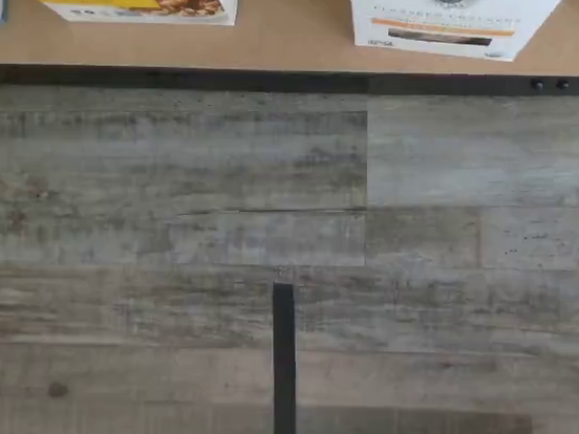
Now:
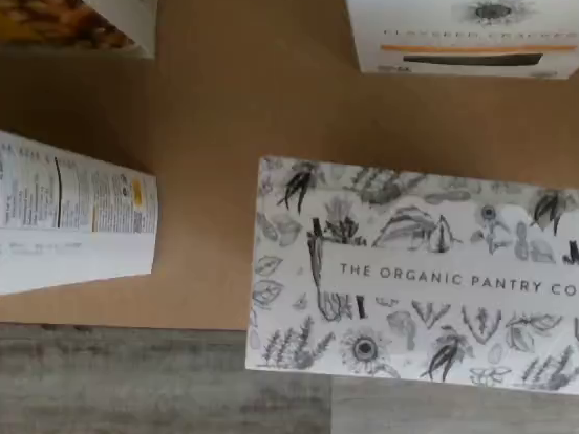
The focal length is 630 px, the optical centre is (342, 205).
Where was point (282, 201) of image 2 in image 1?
out of view
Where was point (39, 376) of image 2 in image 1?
[133, 141]
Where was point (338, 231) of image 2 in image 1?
out of view
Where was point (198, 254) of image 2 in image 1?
[270, 11]
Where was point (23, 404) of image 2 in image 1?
[120, 163]
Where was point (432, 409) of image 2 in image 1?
[447, 161]
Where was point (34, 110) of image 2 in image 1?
out of view
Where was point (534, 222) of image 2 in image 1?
out of view
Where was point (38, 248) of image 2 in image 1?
out of view
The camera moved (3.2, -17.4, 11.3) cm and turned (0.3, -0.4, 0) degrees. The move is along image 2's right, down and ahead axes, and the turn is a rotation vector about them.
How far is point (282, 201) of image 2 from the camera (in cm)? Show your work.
Match in image 1: out of view, so can't triangulate
Estimated depth ≈ 18.5 cm
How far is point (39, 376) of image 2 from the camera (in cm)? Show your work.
Match in image 1: (133, 141)
Lens distortion: small
Corrected for the turn = (133, 141) rotated by (-0.3, 0.4, 0) degrees = (138, 144)
Shift in y = 144 − 376 = -232 px
Pixels from centre = 144 − 205 = -61 px
Depth = (focal length × move down − pixels from centre × move ahead) / shift = (630 × (-17.4) − (-61) × 11.3) / (-232) = (-10962 − (-689.3)) / (-232) = -10272.7 / (-232) = 44.3 cm
